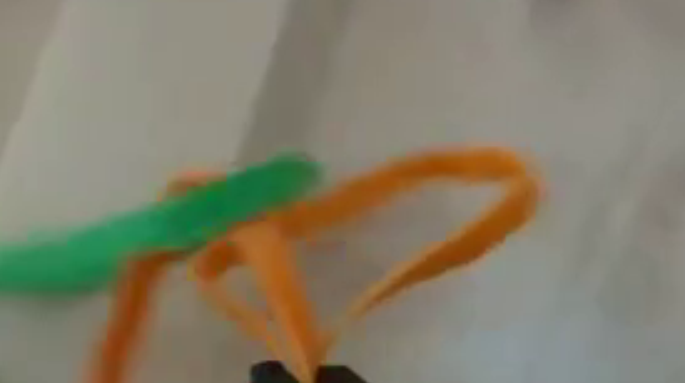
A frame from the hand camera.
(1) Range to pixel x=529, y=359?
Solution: 145mm.
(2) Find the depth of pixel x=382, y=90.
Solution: 158mm.
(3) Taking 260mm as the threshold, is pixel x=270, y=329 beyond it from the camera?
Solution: No.
